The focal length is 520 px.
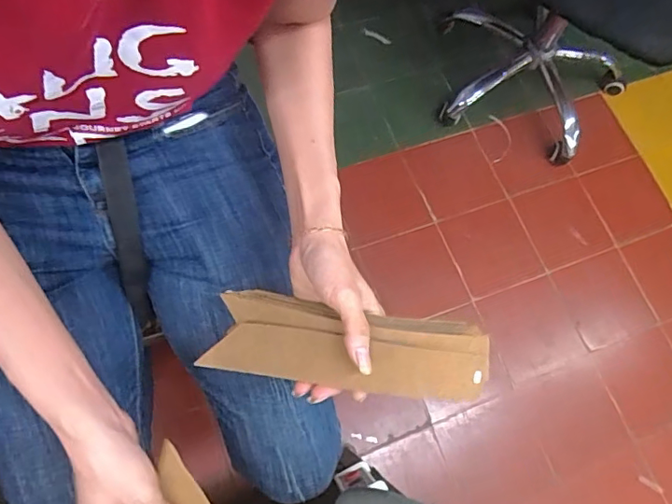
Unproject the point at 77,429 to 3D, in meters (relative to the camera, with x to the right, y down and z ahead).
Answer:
(-0.185, 0.127, 0.375)

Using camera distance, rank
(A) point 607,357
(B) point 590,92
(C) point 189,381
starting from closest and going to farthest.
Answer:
(C) point 189,381 → (A) point 607,357 → (B) point 590,92

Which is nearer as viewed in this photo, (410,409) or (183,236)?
(183,236)

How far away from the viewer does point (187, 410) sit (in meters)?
1.017

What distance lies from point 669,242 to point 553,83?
18.62 inches

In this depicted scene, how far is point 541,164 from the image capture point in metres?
1.293

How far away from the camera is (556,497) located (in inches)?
40.69

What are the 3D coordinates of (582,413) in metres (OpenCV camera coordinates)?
(0.521, 0.340, 1.108)

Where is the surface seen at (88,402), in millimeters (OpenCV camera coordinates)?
(-183, 111, 387)

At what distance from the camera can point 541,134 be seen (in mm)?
1306

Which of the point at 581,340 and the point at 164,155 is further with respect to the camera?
the point at 581,340

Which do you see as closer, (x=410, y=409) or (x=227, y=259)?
(x=227, y=259)

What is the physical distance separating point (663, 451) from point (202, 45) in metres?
1.217

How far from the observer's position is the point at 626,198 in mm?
1282

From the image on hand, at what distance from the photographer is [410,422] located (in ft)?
3.474

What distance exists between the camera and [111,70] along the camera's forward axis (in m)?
0.322

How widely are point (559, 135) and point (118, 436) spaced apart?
4.019ft

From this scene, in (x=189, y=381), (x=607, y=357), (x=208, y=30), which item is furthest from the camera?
(x=607, y=357)

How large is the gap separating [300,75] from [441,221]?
825 mm

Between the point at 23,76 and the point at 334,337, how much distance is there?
26.1 centimetres

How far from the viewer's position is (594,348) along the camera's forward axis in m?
1.159

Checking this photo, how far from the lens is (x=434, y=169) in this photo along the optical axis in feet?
4.122

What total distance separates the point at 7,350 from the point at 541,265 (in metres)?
1.096
